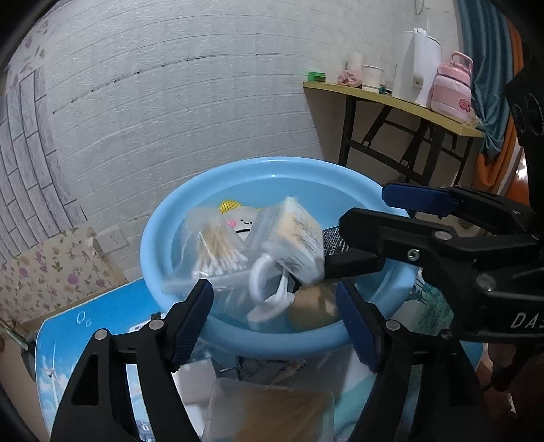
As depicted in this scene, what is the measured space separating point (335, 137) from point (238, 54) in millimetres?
586

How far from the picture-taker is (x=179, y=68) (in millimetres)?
429

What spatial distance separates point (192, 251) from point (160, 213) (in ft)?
0.259

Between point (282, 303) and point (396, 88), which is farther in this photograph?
point (396, 88)

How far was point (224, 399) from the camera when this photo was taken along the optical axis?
11.8 cm

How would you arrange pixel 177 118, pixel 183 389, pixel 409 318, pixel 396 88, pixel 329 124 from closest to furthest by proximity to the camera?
pixel 183 389, pixel 409 318, pixel 396 88, pixel 177 118, pixel 329 124

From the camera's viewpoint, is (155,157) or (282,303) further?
(155,157)

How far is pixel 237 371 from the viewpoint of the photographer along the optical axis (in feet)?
0.482

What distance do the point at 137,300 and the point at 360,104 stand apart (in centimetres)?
93.3

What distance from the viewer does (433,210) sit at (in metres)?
0.113

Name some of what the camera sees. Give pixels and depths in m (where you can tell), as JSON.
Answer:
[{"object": "white ring", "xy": [269, 289]}, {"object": "blue picture-printed table cover", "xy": [68, 340]}, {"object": "light blue basin", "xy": [163, 218], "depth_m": 0.188}, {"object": "white packet", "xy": [194, 381], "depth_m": 0.127}, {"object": "folding side table", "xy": [391, 99], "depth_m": 0.396}]

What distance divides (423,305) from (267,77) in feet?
2.457

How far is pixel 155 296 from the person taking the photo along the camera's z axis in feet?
0.375

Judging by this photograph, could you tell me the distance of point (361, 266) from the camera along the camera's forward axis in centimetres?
14.5

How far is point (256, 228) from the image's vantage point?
0.189 m

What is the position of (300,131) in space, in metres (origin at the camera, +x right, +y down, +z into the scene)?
(0.112, -0.390, 0.779)

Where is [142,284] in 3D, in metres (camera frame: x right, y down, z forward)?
(-0.173, 0.076, 0.231)

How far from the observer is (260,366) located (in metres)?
0.139
